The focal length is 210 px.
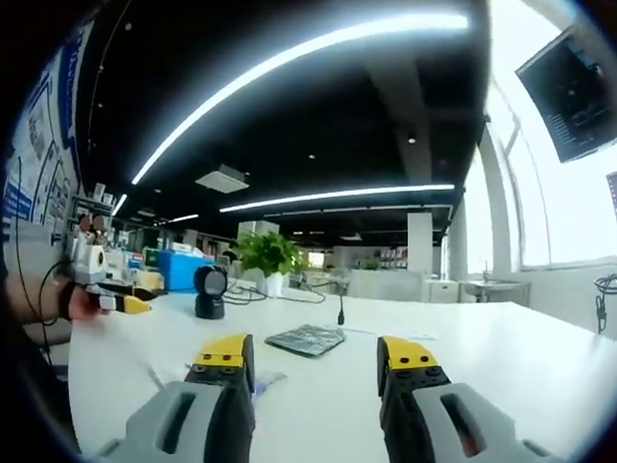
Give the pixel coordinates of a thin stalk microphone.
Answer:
(341, 312)

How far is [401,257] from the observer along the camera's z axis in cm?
500.4

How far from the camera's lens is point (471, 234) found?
2.852 meters

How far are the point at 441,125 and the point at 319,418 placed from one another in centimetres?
312.8

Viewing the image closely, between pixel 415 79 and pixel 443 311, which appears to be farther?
pixel 415 79

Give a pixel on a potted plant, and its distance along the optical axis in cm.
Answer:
[267, 256], 96.8 cm

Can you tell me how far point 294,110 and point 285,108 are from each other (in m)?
0.120

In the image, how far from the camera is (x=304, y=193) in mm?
4567

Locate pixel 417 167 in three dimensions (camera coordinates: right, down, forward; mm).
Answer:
(1832, -1118, 3153)

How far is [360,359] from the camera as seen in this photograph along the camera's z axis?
29.7 cm

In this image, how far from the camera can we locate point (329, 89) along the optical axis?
2034 millimetres

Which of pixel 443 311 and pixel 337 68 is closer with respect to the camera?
pixel 443 311

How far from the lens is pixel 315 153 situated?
326.3 centimetres

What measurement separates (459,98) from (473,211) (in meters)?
1.943

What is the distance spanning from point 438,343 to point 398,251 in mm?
5156

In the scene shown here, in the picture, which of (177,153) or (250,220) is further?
(250,220)

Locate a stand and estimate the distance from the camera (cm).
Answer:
[210,290], 47.1 cm

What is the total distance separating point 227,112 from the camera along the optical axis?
242.9cm

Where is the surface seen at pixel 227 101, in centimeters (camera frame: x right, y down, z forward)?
(-108.2, -169.3, 223.6)

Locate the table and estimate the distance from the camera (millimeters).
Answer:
[471,339], 313 millimeters

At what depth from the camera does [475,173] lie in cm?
245.2
